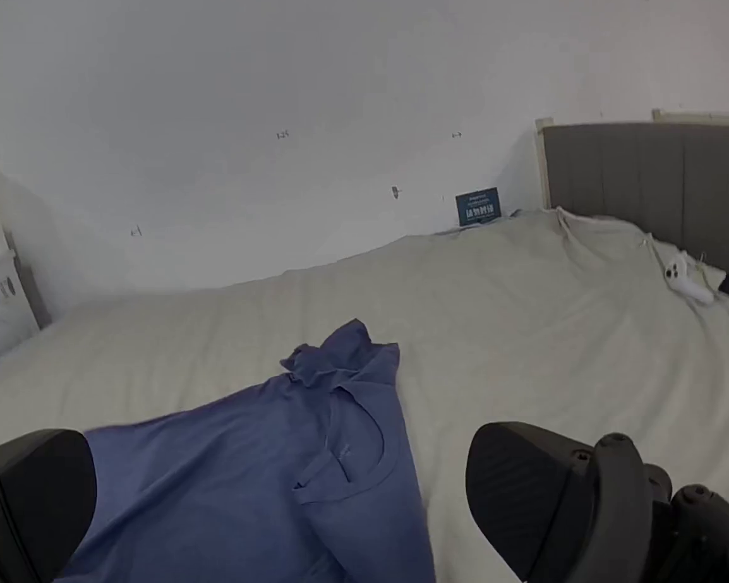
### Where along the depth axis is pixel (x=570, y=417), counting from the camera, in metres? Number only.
0.418

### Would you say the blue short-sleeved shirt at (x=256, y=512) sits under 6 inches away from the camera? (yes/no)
No

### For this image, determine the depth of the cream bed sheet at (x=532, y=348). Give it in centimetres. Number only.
56.4

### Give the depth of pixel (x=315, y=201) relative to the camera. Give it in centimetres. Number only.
122.6

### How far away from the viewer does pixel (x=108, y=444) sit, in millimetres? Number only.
447

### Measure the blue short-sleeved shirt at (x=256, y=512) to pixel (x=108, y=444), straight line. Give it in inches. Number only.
11.7

